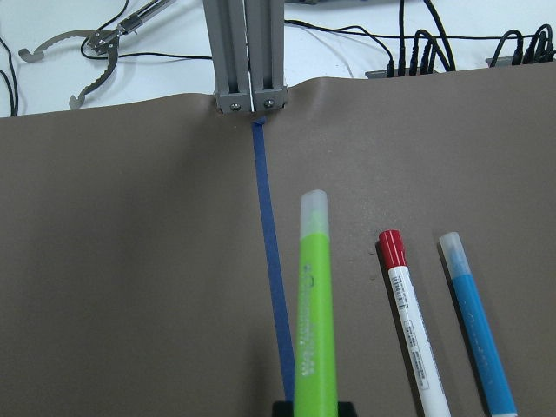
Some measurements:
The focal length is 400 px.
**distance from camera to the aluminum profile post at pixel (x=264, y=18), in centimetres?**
Approx. 31.9 centimeters

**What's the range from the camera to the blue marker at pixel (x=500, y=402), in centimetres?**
Approx. 25.5 centimeters

